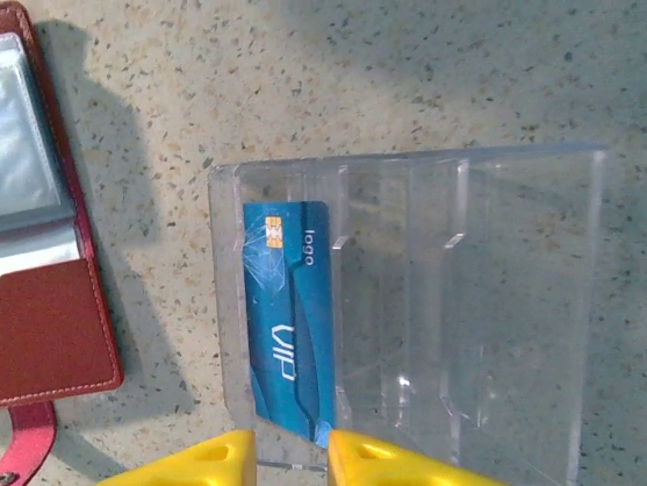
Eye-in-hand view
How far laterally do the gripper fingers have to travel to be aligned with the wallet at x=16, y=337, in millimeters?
Left: 118 mm.

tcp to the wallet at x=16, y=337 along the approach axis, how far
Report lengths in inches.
3.8 in.

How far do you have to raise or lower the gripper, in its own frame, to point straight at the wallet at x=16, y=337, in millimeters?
Down: 35 mm.

